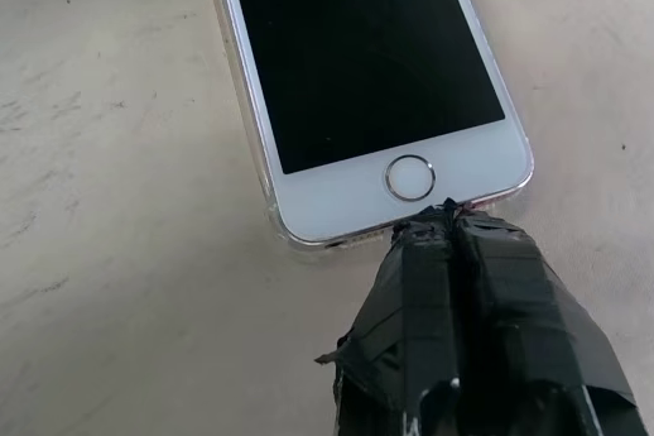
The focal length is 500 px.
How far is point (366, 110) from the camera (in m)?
0.110
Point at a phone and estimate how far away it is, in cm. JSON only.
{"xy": [380, 115], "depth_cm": 11.0}
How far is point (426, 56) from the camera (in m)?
0.116
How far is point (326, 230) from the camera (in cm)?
10.2
